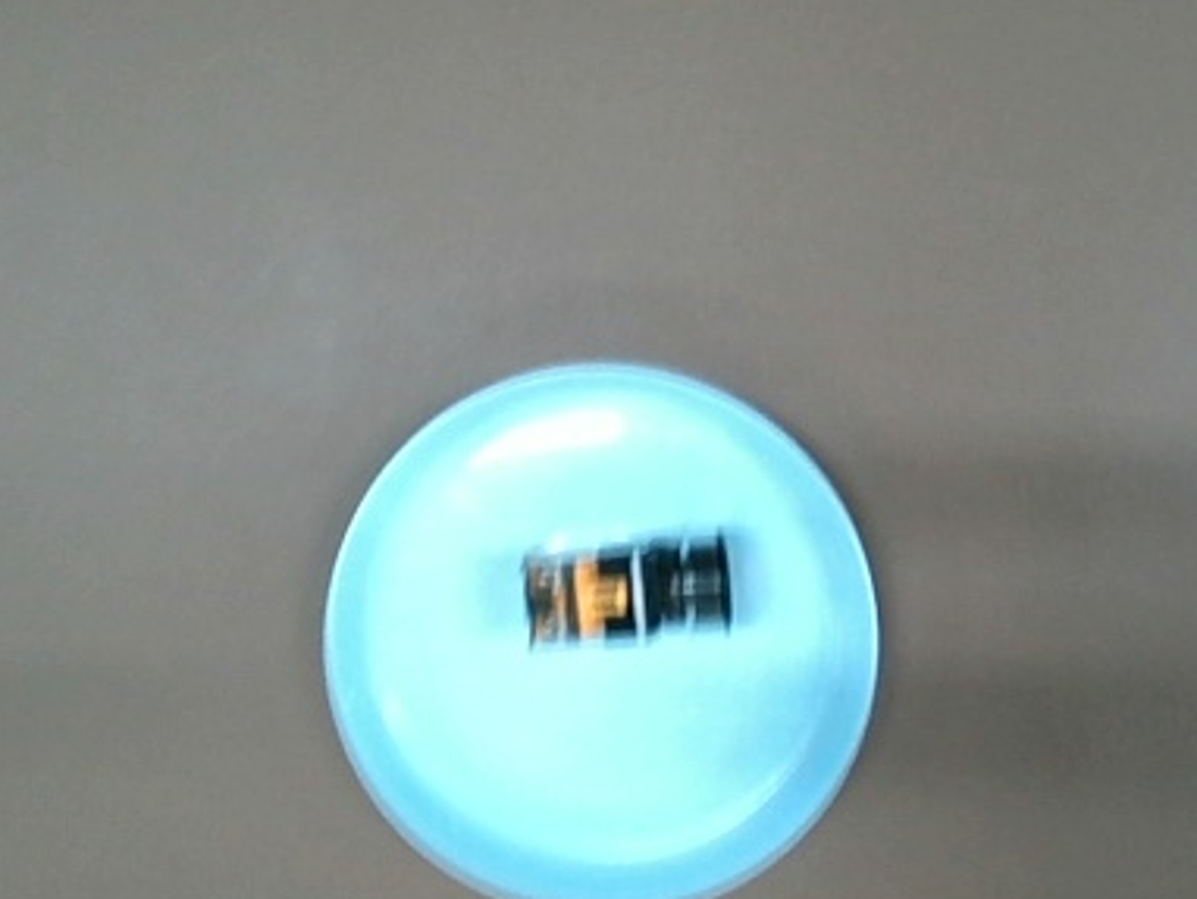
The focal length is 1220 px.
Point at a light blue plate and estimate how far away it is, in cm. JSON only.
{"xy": [631, 778], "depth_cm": 42.4}
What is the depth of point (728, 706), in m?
0.420
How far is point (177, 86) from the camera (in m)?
0.409
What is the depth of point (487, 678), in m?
0.421
